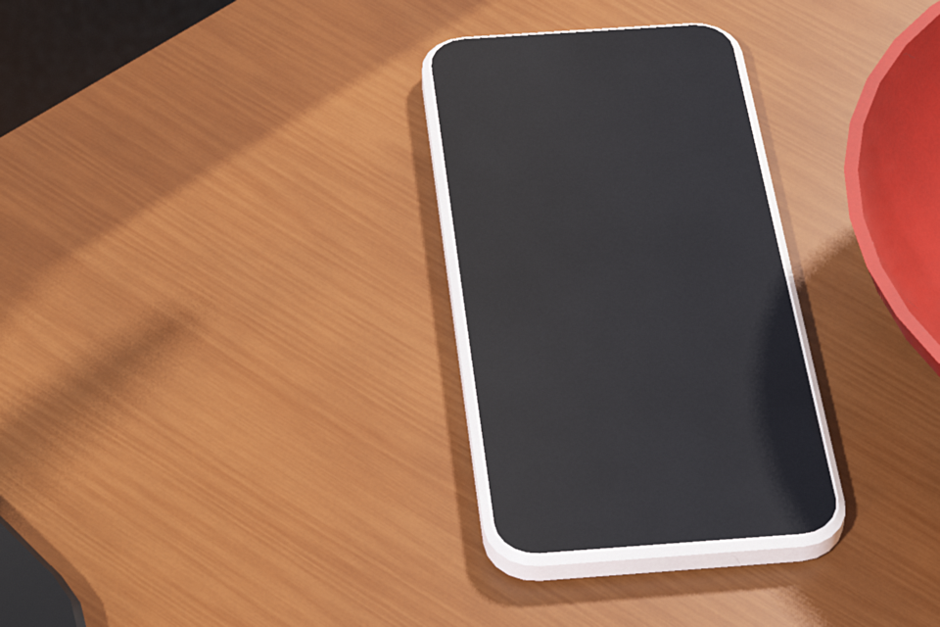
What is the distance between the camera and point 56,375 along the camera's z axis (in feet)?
2.34

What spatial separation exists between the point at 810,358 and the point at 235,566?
0.441 feet

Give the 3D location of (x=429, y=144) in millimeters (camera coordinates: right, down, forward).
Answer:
(-10, -40, 761)

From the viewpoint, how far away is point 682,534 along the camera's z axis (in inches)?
26.61

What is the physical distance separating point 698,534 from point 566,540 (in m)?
0.03

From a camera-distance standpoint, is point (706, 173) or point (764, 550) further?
point (706, 173)

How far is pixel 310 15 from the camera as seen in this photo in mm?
790

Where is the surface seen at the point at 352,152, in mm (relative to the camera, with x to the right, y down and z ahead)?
(-27, -38, 759)

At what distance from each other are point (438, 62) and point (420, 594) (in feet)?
0.49

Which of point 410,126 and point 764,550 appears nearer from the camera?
point 764,550

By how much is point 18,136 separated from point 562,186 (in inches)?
5.08

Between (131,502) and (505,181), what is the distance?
0.389ft

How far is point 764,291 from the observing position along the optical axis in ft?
2.37

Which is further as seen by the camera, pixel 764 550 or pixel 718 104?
pixel 718 104

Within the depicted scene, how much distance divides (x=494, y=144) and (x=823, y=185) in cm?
7.7

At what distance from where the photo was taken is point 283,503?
690 millimetres

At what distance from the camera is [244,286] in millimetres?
731

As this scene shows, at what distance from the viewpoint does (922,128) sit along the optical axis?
2.401 ft

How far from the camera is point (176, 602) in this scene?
0.67 metres

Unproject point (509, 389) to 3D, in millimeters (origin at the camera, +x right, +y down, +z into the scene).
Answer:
(9, 16, 701)

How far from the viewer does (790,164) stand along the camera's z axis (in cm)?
75.9
